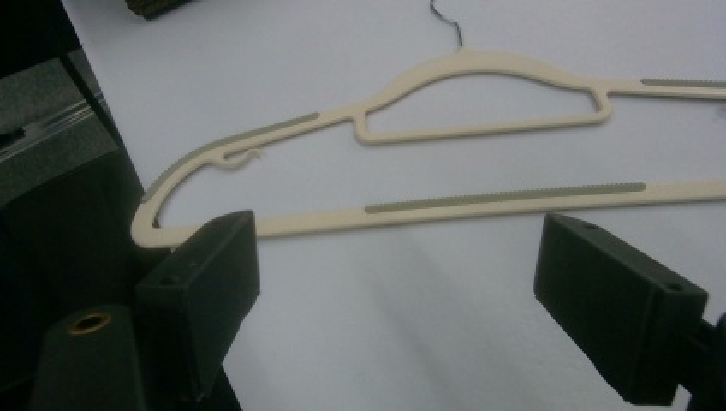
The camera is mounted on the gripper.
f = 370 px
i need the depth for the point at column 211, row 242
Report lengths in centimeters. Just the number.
8.3
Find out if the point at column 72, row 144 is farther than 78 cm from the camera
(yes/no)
yes
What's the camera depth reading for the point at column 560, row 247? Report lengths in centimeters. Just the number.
9.2
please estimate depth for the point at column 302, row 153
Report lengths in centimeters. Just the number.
23.6
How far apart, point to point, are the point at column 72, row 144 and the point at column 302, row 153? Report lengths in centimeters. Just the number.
123.0
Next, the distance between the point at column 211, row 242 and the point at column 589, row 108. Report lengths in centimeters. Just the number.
24.0
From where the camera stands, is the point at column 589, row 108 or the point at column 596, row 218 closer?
point at column 596, row 218
